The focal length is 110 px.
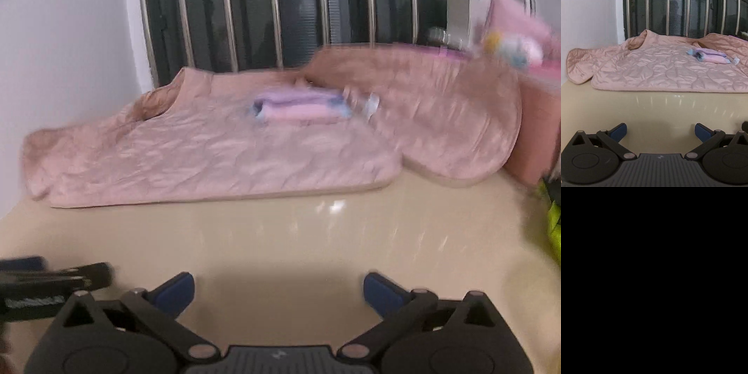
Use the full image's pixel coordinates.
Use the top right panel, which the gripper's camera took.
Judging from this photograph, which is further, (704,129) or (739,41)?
(739,41)

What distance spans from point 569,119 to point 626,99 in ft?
0.451

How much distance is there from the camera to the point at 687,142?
0.134 m

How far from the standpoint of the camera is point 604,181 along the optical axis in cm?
3.5

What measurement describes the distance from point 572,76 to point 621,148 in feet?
1.332

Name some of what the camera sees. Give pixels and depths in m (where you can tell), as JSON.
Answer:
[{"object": "jacket", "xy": [668, 69], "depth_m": 0.304}, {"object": "barred window", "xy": [675, 17]}]

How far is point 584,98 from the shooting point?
0.226 meters

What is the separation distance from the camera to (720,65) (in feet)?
1.138

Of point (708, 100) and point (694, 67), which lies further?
point (694, 67)

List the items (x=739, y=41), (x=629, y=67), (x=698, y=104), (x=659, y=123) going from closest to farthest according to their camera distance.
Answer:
(x=659, y=123), (x=698, y=104), (x=629, y=67), (x=739, y=41)

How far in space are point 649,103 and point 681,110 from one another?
60 mm

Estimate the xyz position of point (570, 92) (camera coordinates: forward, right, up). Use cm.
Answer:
(25.0, -25.0, 0.5)

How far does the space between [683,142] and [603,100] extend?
0.178 metres

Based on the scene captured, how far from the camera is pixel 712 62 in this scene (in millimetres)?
359

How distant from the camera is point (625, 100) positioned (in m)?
0.211

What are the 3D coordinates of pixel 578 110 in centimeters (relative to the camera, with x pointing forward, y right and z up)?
(19.1, -16.9, -3.5)

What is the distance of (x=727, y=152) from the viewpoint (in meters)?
0.049

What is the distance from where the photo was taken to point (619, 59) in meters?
0.364
